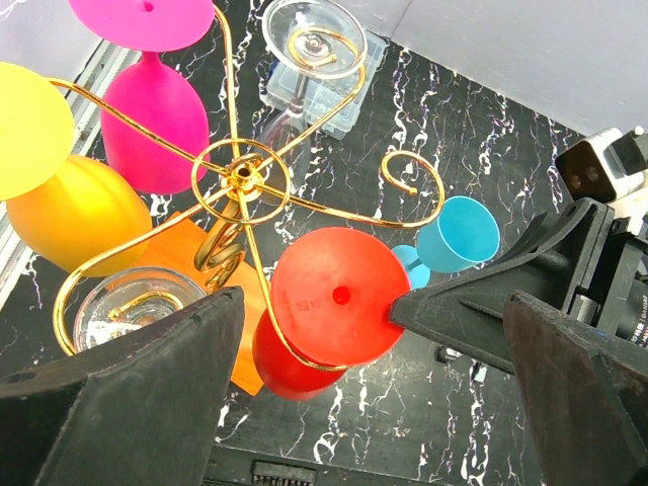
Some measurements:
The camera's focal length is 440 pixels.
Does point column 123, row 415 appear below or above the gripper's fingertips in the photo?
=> Below
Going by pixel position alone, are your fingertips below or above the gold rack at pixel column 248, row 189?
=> Below
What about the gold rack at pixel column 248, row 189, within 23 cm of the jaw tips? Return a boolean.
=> True
